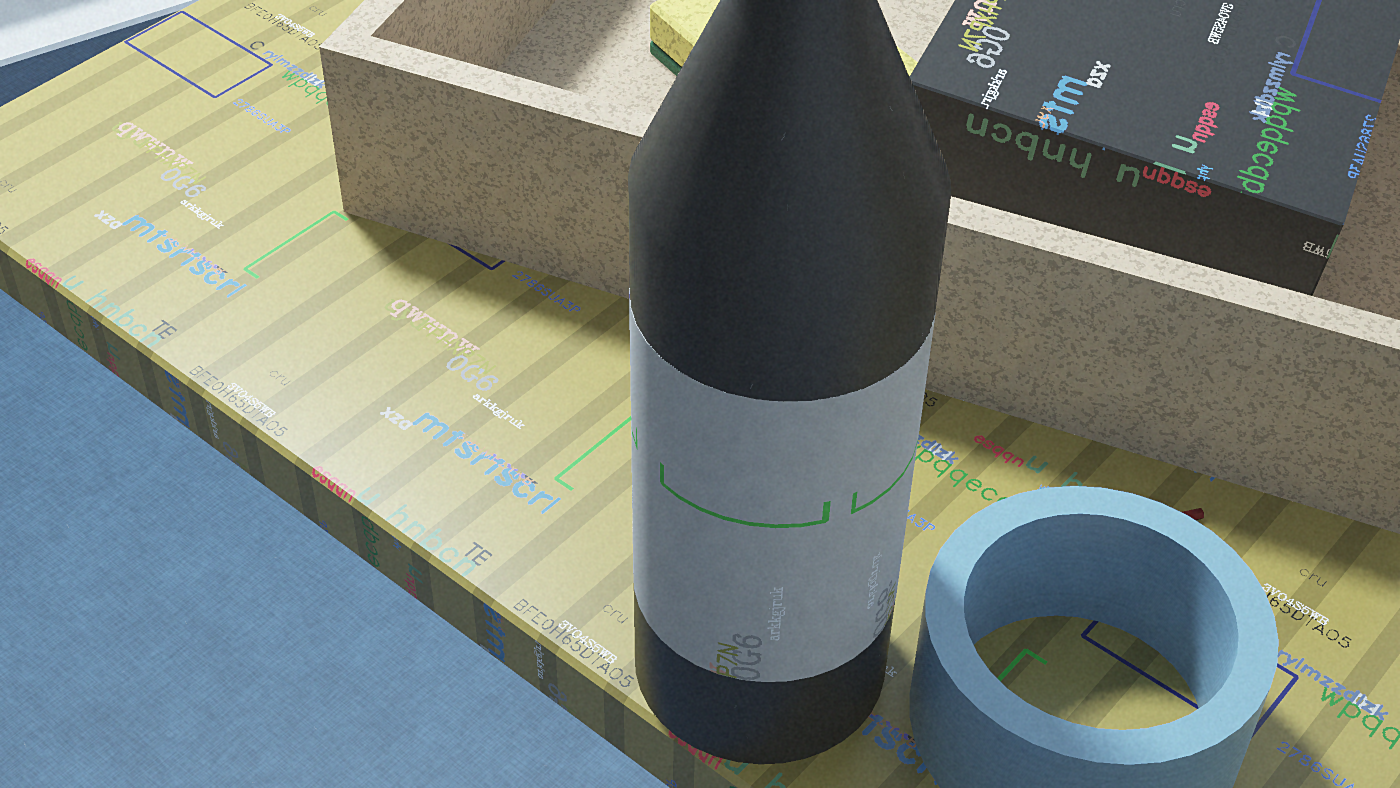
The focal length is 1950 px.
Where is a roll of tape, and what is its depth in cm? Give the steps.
Pixel: (1113, 584)
Edge pixels: (918, 637), (1277, 637)
Apparent size = 1277 - 918 = 359 px
Actual size ~ 9.9 cm
Distance = focal length * actual size / apparent size = 1950 * 9.9 / 359 = 53.8 cm
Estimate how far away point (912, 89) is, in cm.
43.8
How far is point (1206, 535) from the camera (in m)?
0.564
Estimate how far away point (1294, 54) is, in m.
0.709
